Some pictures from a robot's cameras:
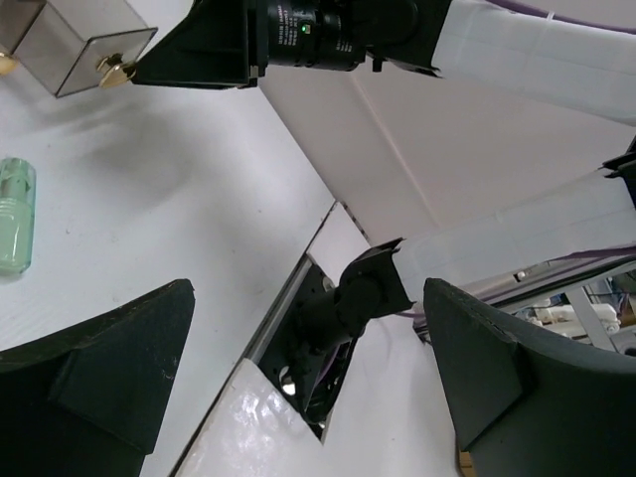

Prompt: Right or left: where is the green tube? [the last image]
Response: left

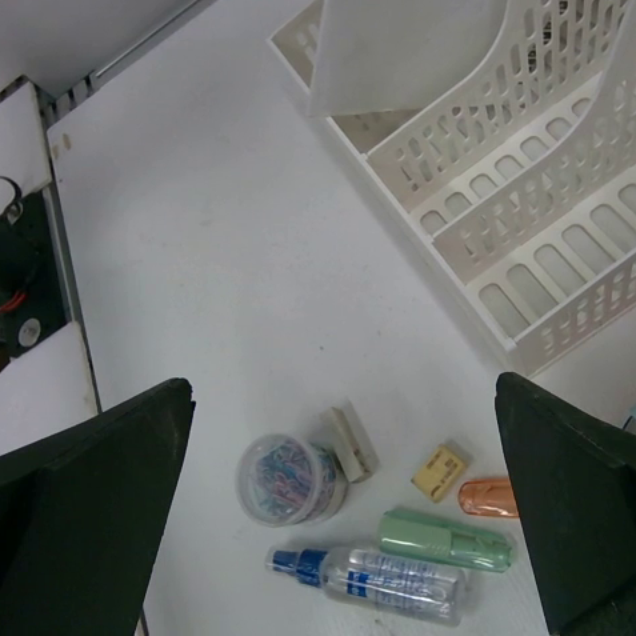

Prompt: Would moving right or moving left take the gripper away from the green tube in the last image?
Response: left

